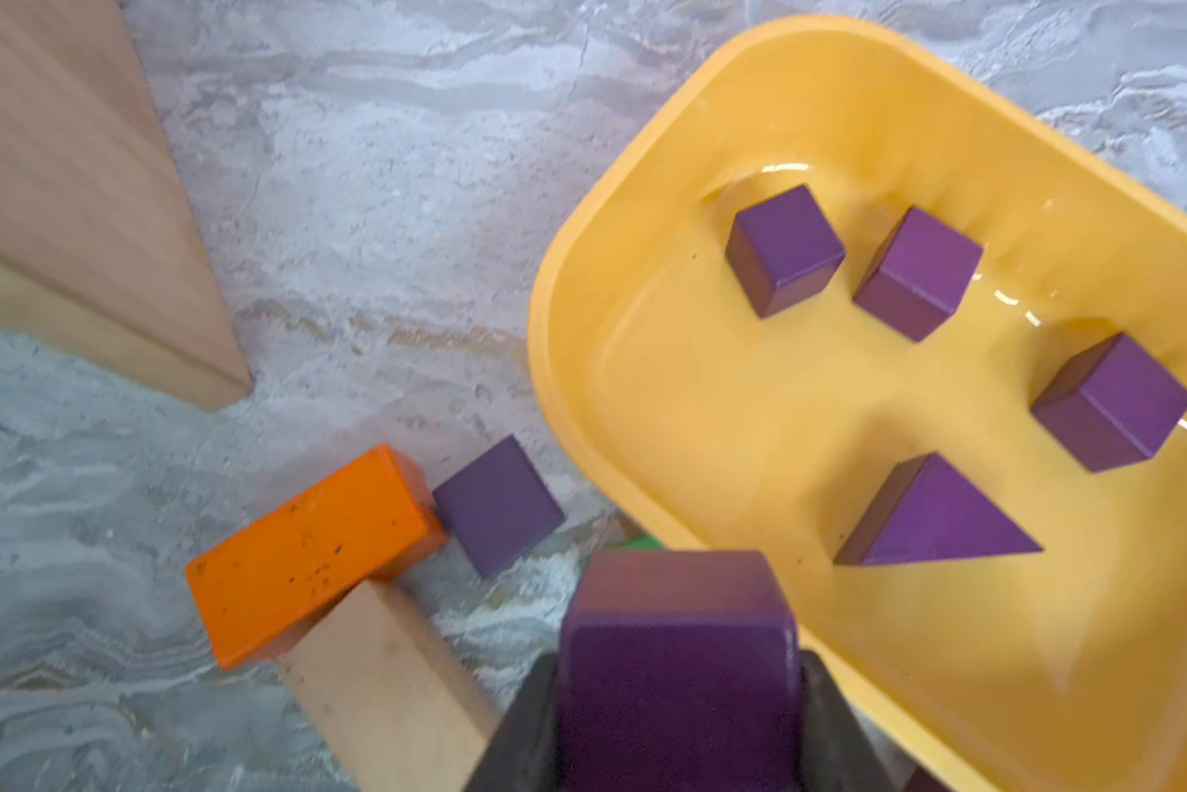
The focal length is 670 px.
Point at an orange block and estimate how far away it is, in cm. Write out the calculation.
Location: (355, 528)
Edges: (282, 507), (339, 599)
Size in pixels = √((339 − 282)² + (599 − 507)²) = 108 px
Actual size ≈ 2.9 cm
Depth = focal length × actual size ÷ size in pixels = 670 × 2.9 ÷ 108 = 18.0 cm
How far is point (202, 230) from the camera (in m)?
0.245
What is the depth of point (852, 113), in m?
0.240
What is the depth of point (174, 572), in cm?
20.6
